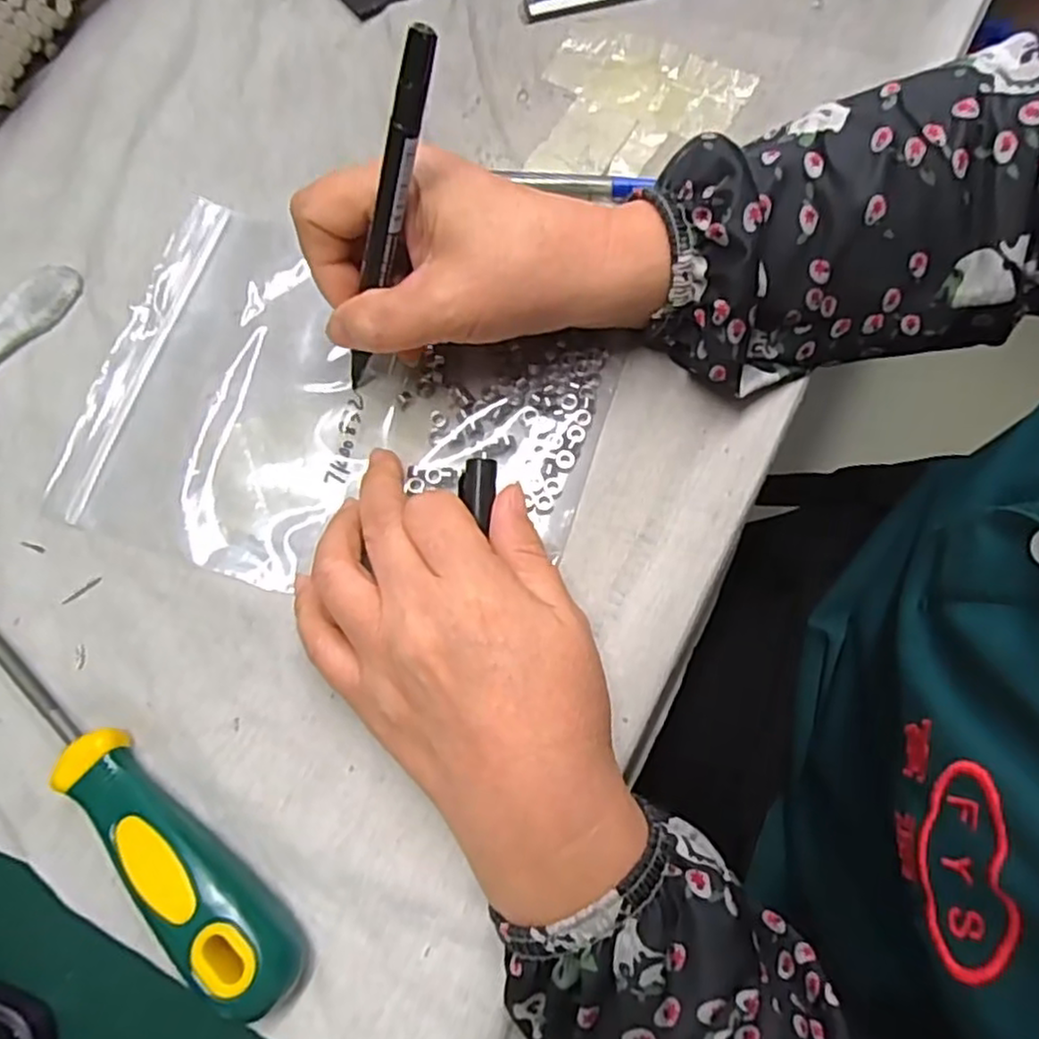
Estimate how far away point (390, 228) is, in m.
0.234
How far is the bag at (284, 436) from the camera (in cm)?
28.5
